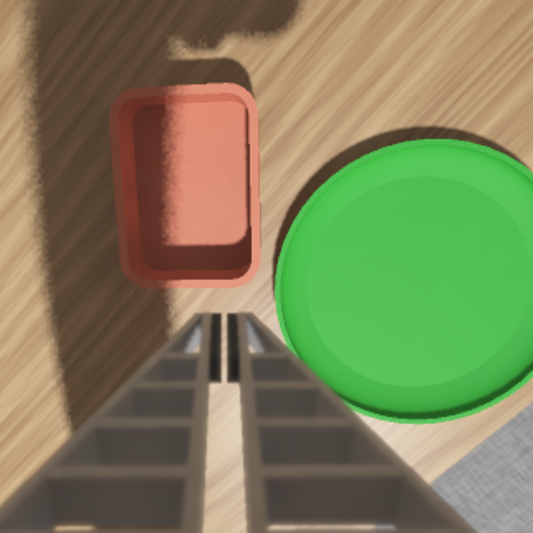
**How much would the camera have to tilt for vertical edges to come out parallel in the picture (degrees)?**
79

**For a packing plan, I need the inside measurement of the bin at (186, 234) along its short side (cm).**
6

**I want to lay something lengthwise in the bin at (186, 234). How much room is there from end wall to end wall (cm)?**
9

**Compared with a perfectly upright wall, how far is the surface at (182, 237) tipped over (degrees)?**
90

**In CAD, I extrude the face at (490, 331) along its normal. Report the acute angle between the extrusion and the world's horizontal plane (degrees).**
90

